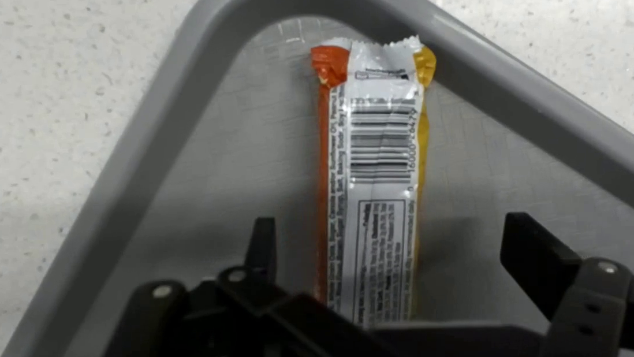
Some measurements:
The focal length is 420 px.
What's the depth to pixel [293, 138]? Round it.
7 inches
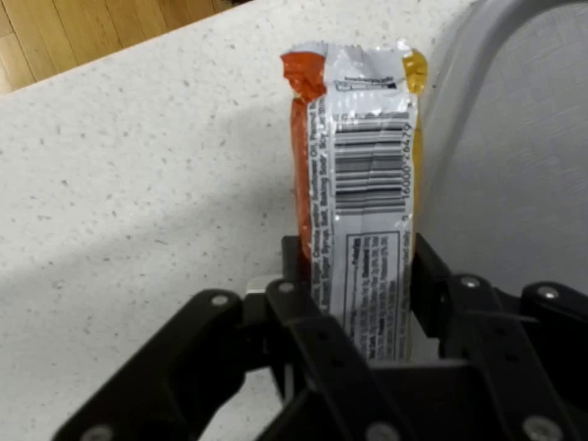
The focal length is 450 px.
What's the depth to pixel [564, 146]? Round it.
8 inches
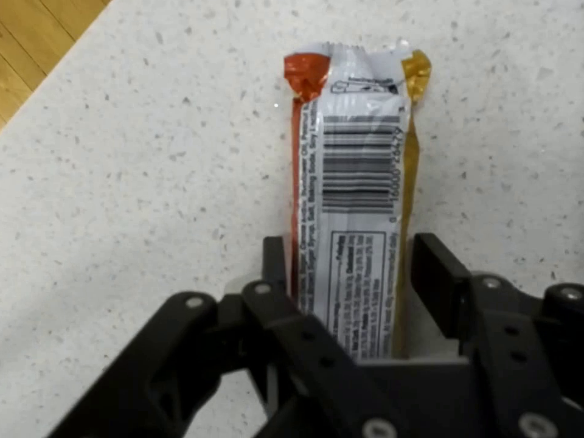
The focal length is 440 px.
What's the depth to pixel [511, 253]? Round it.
7 inches
